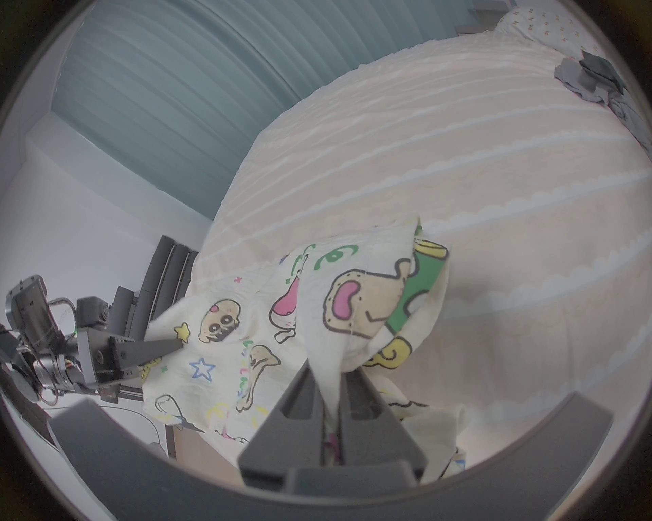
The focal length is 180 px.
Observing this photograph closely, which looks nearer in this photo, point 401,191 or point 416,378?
point 416,378

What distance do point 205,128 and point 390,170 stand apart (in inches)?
64.80

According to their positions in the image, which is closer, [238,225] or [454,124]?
[454,124]

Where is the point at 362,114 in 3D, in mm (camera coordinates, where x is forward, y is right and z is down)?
(314, 82, -324)

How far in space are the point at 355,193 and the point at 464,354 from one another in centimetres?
20.8

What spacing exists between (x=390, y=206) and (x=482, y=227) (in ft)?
0.312

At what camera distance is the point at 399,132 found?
225mm

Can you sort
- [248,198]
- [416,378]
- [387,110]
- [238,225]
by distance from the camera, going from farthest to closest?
1. [248,198]
2. [238,225]
3. [387,110]
4. [416,378]

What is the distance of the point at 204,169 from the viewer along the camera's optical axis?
1.351 metres

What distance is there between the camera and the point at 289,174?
1.194 feet

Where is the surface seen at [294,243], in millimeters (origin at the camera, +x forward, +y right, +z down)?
(249, -45, -25)

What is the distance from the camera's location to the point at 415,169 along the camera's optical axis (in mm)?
182

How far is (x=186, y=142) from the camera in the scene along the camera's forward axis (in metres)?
1.085

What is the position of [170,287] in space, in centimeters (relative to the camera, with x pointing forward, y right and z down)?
(133.9, -148.8, 25.1)

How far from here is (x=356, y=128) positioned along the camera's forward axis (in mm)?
297

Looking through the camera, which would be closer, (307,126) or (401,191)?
(401,191)

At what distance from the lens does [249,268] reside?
29.2 centimetres

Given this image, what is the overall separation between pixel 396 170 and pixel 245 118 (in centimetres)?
146.2

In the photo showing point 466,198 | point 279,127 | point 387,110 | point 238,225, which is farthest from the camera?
point 279,127

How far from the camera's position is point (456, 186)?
14.5 centimetres

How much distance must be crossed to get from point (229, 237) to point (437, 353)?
0.468m

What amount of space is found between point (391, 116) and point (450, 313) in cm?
33.9

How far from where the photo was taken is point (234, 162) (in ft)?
4.445
